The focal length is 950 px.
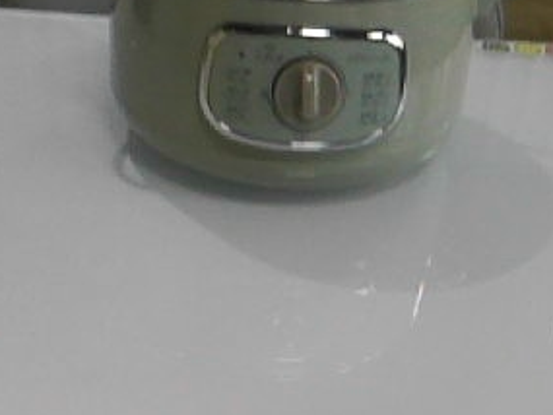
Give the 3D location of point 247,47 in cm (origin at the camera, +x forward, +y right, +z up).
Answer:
(54.7, -1.7, 9.1)

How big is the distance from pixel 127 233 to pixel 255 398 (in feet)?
0.532

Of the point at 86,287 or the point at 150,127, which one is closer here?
the point at 86,287

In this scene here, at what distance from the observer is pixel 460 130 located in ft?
2.377

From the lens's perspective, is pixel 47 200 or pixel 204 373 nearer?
pixel 204 373

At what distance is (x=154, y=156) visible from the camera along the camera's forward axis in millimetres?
662

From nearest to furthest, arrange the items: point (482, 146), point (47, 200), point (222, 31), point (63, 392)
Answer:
1. point (63, 392)
2. point (222, 31)
3. point (47, 200)
4. point (482, 146)

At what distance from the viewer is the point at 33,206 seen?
1.959 feet

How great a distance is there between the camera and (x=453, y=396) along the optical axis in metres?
0.471

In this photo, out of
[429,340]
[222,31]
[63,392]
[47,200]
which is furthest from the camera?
[47,200]

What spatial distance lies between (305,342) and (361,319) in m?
0.039

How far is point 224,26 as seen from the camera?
1.802ft

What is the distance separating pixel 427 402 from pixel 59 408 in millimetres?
178

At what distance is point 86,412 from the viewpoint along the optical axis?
44.6 centimetres

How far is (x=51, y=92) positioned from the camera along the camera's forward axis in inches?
28.85

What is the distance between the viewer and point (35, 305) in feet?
1.681

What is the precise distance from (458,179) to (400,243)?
9.8 cm

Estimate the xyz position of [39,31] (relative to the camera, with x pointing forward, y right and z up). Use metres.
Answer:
(0.827, -0.202, 0.150)

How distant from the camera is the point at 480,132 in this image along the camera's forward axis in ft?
2.375

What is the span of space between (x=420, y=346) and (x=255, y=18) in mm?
204

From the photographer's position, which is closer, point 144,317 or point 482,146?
point 144,317

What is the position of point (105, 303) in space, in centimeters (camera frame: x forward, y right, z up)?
(51.8, -9.3, -5.2)

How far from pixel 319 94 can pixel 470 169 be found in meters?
0.169
